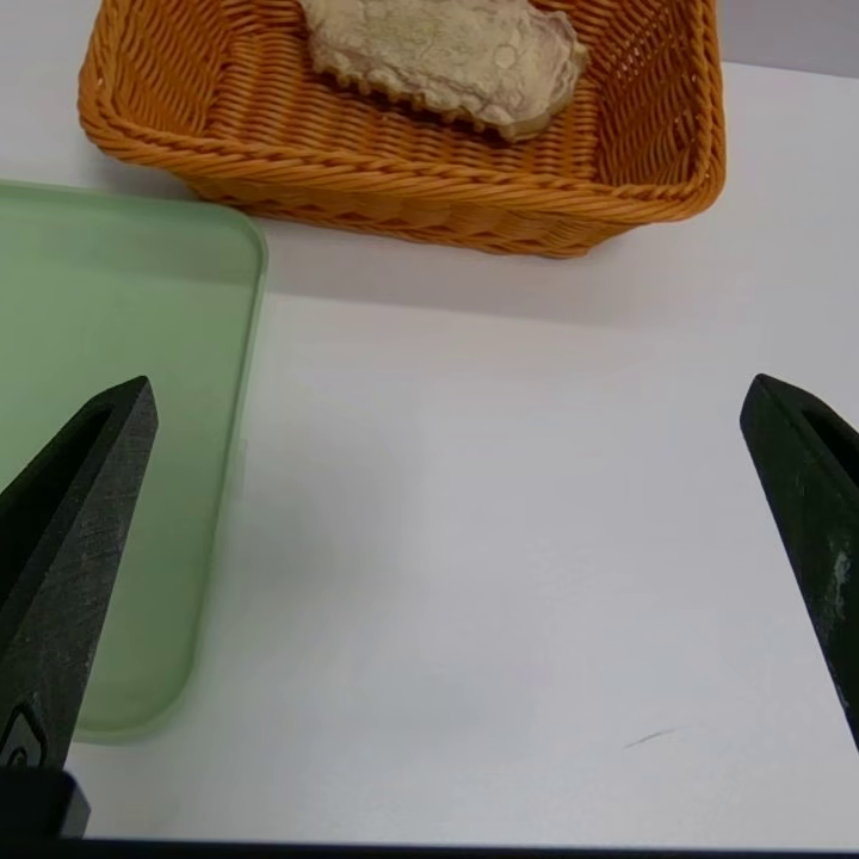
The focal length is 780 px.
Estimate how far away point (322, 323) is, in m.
0.41
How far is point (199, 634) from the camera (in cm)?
34.2
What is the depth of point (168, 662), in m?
0.34
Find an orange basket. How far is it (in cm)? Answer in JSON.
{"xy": [206, 103], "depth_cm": 43.9}
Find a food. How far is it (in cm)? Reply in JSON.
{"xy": [471, 57], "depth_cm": 40.6}
